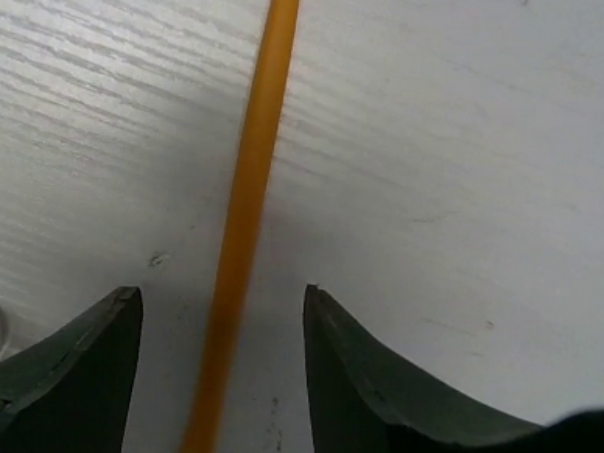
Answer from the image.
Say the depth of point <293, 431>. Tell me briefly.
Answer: About 6.5in.
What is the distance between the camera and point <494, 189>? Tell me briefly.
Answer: Point <494, 189> sits about 6.5in away.
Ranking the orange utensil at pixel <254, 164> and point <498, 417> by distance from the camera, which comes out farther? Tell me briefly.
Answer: The orange utensil at pixel <254, 164> is further.
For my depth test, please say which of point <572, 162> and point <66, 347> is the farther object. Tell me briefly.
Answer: Point <572, 162> sits farther back.
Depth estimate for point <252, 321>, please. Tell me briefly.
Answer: Somewhere near 6.3in.
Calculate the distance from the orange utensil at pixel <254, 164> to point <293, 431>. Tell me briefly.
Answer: Around 2.9in.
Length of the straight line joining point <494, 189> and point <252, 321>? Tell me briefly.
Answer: roughly 2.8in
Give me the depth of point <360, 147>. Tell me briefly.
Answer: It's roughly 6.2in from the lens.
